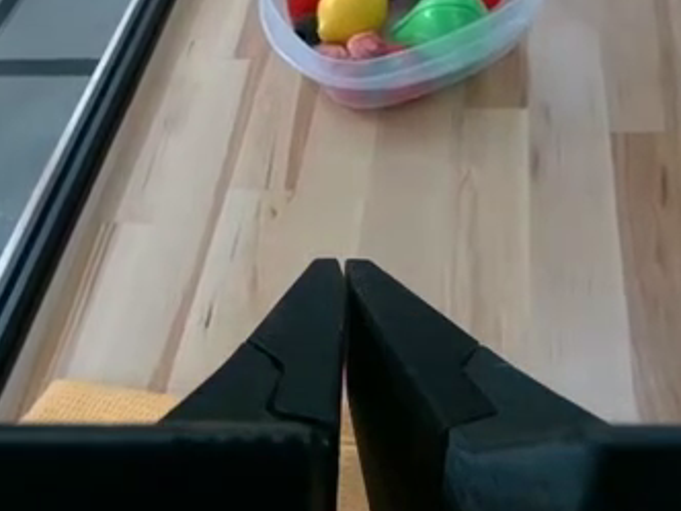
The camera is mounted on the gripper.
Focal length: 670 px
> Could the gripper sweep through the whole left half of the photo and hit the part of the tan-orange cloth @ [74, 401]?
yes
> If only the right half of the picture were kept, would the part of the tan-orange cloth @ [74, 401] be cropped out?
yes
